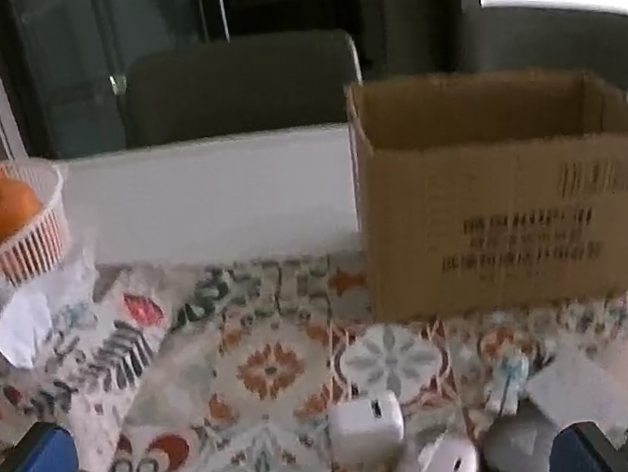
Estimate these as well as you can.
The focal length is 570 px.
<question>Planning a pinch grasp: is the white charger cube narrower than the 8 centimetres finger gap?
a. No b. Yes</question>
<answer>b.</answer>
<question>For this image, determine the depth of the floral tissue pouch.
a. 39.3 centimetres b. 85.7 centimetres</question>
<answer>a.</answer>
